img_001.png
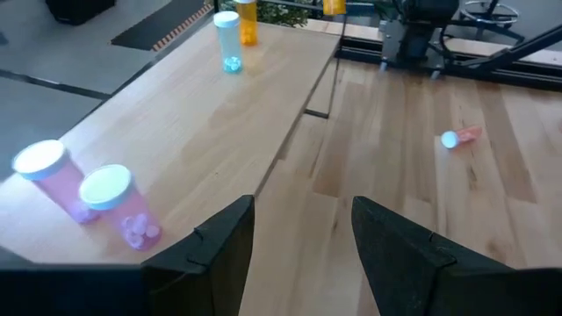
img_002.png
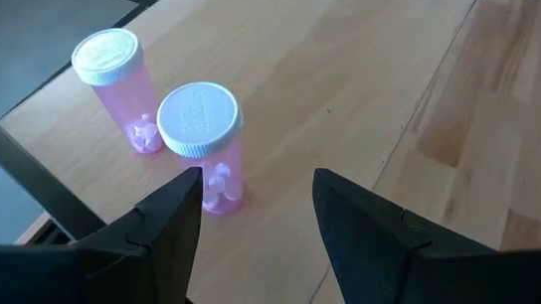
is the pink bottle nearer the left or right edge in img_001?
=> Left
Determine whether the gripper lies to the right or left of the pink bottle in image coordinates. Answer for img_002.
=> Right
